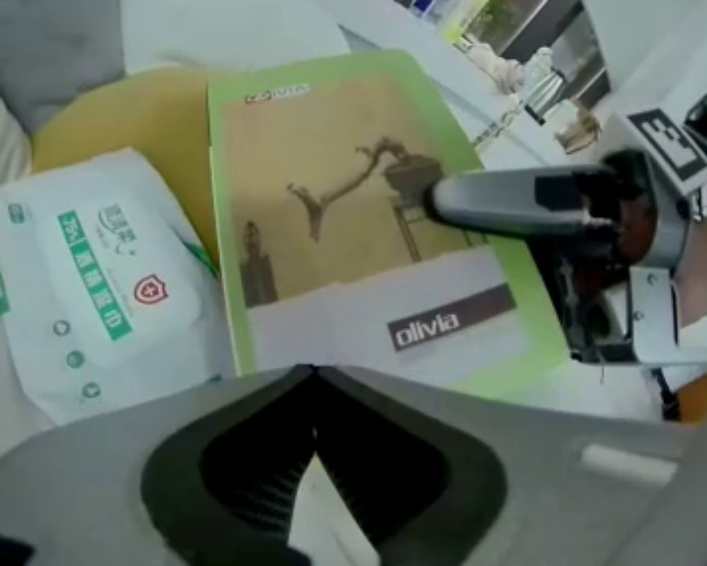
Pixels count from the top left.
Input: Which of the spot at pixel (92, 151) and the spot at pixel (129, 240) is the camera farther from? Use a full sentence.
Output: Of the spot at pixel (92, 151) and the spot at pixel (129, 240), the more distant from the viewpoint is the spot at pixel (92, 151).
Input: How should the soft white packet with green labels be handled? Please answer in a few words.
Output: Grip gently without squeezing hard.
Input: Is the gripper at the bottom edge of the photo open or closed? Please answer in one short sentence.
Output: The gripper is closed, with its fingertips meeting.
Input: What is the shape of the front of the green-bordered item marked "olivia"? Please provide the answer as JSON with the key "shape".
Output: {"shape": "rectangular"}
